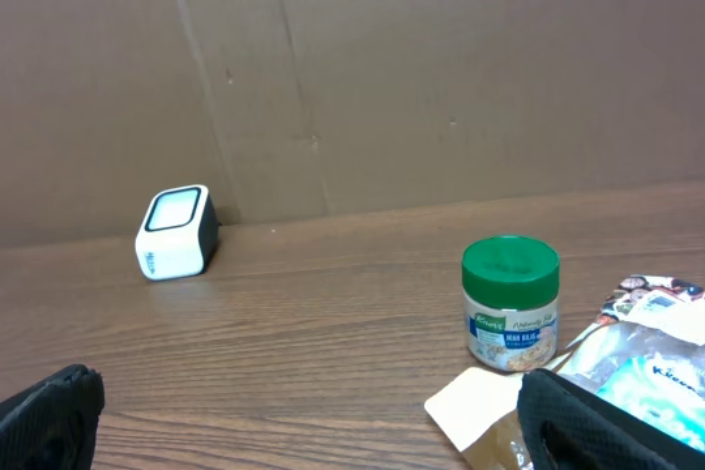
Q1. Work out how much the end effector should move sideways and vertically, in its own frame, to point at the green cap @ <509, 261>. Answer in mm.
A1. Right by 134 mm and down by 71 mm

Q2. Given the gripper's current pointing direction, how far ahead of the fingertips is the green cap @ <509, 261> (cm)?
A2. 19.3 cm

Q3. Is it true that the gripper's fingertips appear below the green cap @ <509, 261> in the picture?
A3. Yes

